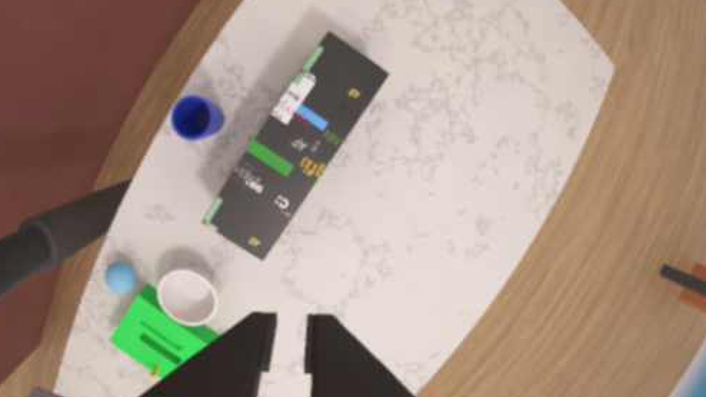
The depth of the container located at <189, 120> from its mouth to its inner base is 0.081 meters.
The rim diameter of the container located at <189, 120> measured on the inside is 0.042 meters.
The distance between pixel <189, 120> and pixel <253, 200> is 0.135 meters.
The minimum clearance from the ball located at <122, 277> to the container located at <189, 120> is 0.212 meters.
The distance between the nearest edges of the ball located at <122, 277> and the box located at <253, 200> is 0.157 meters.
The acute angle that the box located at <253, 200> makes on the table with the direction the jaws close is 56°.
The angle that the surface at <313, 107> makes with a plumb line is 90°.
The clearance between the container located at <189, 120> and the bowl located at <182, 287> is 0.168 meters.
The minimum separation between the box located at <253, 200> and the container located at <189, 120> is 0.044 meters.
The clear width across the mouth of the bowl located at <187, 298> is 0.076 meters.
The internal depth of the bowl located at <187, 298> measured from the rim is 0.038 meters.
